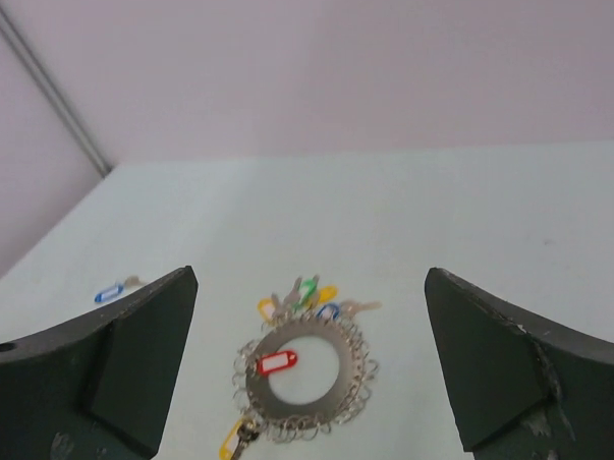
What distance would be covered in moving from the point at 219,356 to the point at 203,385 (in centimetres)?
3.9

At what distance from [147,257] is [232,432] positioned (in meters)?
0.366

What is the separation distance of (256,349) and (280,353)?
0.035 metres

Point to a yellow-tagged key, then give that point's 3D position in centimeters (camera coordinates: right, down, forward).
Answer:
(229, 446), at (-8.1, 22.7, 41.4)

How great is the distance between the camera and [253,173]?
0.801 meters

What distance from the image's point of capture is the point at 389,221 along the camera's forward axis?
0.605 m

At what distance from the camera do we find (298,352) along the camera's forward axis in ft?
1.566

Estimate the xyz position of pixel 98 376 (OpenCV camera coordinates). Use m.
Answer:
(-0.044, 0.031, 0.083)

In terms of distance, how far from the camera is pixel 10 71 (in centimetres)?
81.9

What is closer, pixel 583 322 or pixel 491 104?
pixel 583 322

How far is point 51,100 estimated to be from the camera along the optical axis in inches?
35.08

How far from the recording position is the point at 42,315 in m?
0.639

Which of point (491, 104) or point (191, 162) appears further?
point (191, 162)

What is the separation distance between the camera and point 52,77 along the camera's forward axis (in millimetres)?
879

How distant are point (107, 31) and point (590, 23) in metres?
0.804

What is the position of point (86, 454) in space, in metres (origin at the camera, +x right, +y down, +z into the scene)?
(-0.045, 0.046, 0.080)

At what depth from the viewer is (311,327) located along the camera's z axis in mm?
500

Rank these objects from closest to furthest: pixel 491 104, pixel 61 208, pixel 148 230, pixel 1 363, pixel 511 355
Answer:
pixel 1 363 < pixel 511 355 < pixel 491 104 < pixel 148 230 < pixel 61 208

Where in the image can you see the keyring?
[308,291]
